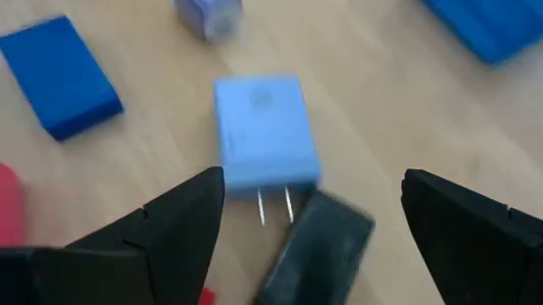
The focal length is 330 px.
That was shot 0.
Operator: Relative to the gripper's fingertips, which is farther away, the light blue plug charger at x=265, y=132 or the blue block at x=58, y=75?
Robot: blue block
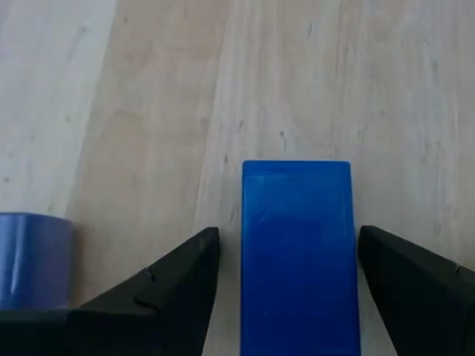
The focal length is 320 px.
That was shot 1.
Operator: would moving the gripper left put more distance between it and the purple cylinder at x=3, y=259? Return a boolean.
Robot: false
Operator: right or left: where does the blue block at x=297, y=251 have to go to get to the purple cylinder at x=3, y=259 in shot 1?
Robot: left
